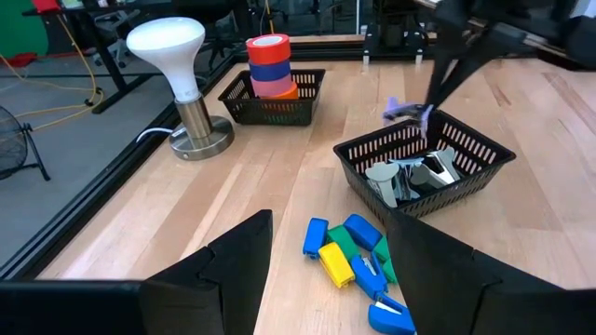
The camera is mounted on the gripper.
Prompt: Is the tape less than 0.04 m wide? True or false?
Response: False

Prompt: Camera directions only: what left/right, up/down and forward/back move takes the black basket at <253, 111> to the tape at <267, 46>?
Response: Right by 0.029 m, then up by 0.080 m, then back by 0.058 m

